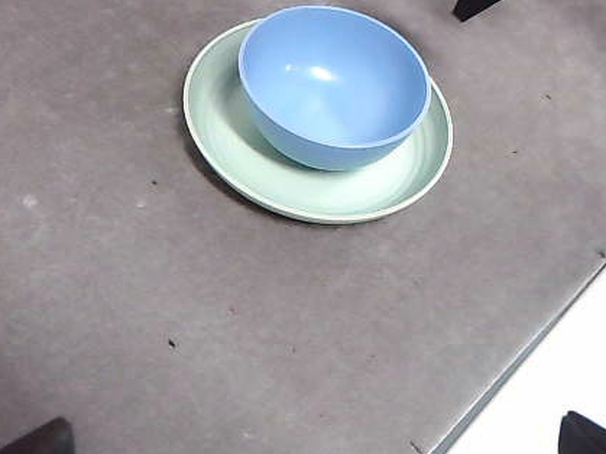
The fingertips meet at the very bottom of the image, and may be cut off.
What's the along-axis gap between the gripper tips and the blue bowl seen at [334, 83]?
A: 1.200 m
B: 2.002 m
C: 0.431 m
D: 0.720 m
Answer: C: 0.431 m
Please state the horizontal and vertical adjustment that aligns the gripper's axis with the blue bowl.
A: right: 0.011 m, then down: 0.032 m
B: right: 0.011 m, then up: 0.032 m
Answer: B: right: 0.011 m, then up: 0.032 m
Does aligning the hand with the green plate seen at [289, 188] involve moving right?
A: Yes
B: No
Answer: B: No
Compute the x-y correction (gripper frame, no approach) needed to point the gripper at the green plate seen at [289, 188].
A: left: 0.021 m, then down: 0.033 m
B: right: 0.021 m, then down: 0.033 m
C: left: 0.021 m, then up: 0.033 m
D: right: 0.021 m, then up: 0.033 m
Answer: A: left: 0.021 m, then down: 0.033 m
